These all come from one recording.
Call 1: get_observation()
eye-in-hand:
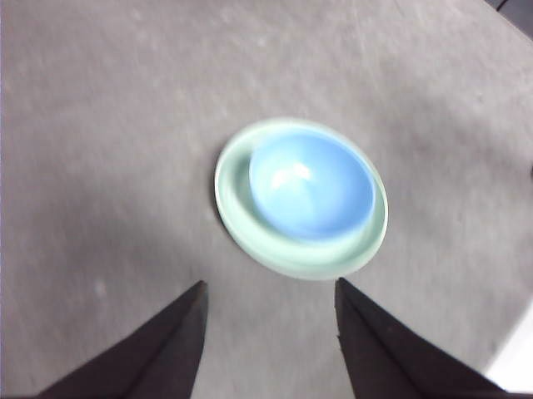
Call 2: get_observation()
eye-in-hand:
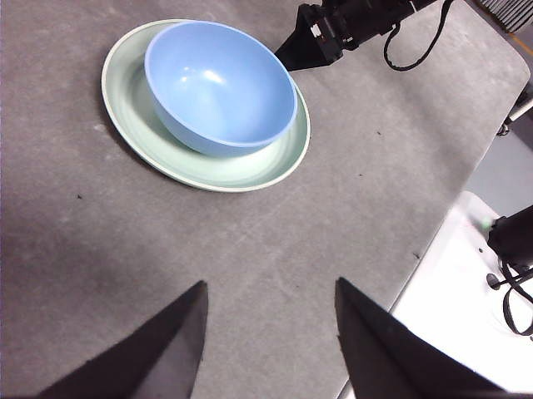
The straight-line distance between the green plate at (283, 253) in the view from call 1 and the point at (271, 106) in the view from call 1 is 21.3 centimeters.
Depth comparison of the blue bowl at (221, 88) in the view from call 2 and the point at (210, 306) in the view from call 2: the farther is the blue bowl at (221, 88) in the view from call 2.
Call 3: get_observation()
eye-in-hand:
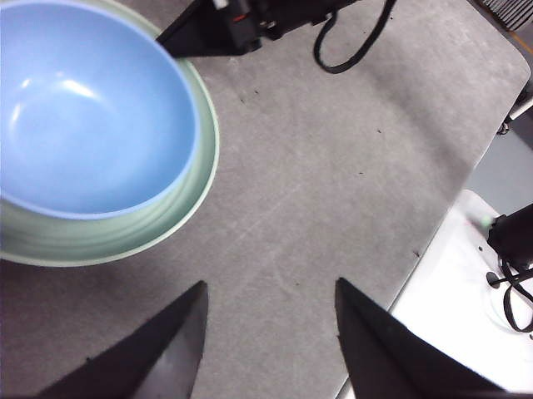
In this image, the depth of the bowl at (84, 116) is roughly 27.7 centimeters.
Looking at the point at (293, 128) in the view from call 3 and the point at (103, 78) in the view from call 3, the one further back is the point at (293, 128) in the view from call 3.
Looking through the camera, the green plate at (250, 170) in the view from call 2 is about 36.7 centimeters away.
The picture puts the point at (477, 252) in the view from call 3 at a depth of 44.8 centimeters.
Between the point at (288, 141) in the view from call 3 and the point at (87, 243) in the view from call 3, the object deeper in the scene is the point at (288, 141) in the view from call 3.
